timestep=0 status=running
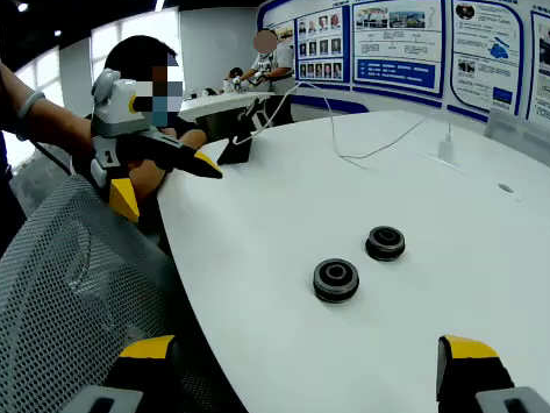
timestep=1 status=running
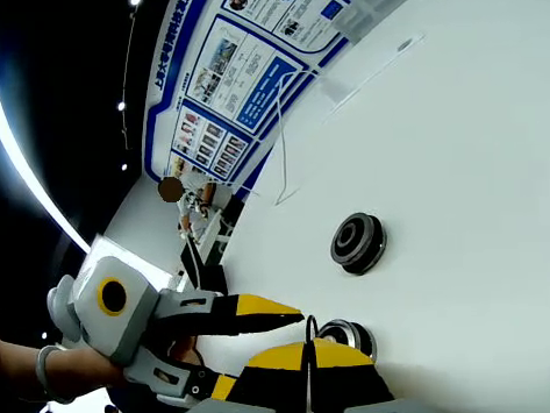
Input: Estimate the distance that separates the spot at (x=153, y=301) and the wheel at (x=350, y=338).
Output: About 15.6 centimetres apart.
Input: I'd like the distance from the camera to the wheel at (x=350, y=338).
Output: 11.5 centimetres from the camera.
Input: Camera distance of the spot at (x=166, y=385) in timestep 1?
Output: Estimated at 12.1 centimetres.
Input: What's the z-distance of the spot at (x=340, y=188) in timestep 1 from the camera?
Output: About 26.9 centimetres from the camera.
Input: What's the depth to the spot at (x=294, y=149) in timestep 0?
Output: The spot at (x=294, y=149) in timestep 0 sits about 58.4 centimetres away.
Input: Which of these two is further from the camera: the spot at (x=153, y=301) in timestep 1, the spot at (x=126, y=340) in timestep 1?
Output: It's the spot at (x=153, y=301) in timestep 1.
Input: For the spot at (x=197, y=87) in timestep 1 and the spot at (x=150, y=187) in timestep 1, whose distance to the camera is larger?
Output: Probably the spot at (x=150, y=187) in timestep 1.
